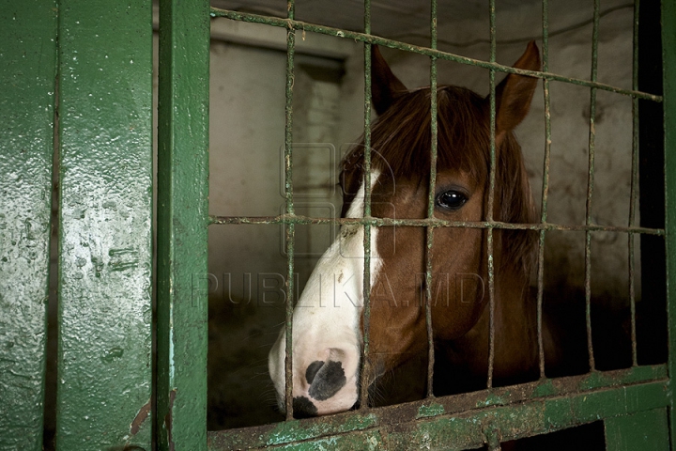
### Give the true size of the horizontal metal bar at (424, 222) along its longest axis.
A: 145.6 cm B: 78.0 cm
B: 78.0 cm

